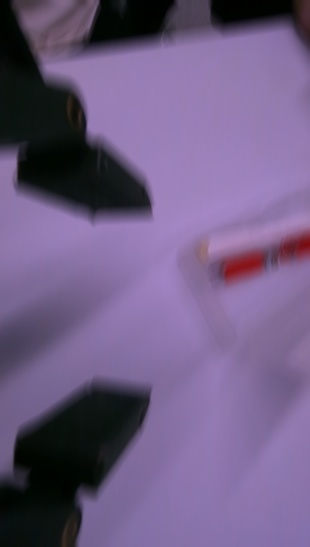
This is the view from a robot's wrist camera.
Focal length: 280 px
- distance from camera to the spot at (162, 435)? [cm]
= 15.1
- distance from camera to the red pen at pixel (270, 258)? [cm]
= 20.9
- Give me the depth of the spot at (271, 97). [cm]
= 29.6
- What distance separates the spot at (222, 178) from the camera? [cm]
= 22.7
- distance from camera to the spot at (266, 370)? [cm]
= 19.5
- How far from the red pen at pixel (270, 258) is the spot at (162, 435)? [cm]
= 14.1
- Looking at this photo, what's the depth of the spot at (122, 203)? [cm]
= 8.8
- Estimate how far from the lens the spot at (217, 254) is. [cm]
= 18.9
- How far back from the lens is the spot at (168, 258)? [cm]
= 18.3
